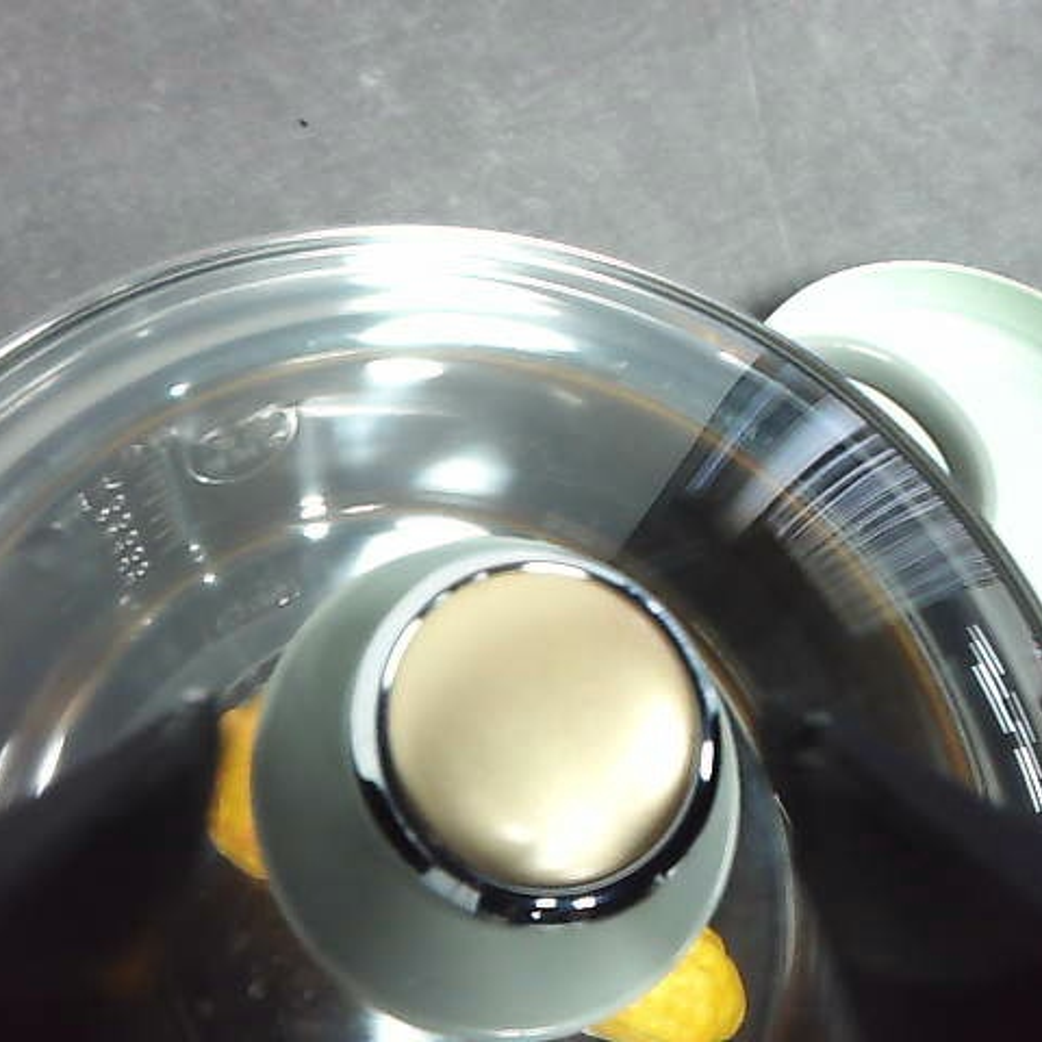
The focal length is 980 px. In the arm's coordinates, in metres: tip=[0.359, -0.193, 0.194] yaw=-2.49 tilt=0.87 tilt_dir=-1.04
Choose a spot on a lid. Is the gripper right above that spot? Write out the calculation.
Lid: at (103, 530)
Spot straight below the gripper: (493, 721)
Error right in the image ≈ -0.072 m
Error up in the image ≈ 0.056 m
Image right, in the arm's axes = (cos(yaw), sin(yaw)) = (cos(-2.49), sin(-2.49)) = (-0.795, -0.606)
Image up, in the arm's axes = (-sin(yaw), cos(yaw)) = (0.606, -0.795)
Move = error right × image right + error up × image up = -0.072 × (-0.795, -0.606) + 0.056 × (0.606, -0.795) = (0.091, -0.001) m
New position = tip + move = (0.359, -0.193) + (0.091, -0.001) = (0.450, -0.194) m
Distance to move = √(0.091² + (-0.001)²) = 0.091 m
Lined up (within 0.02 m)? 0.091 ≥ 0.02, so no
